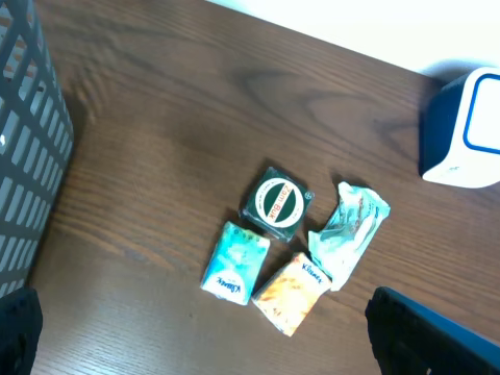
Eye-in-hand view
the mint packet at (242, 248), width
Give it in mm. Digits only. 50
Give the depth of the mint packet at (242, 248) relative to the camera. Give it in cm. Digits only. 35.8
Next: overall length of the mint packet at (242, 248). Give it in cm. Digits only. 7.5
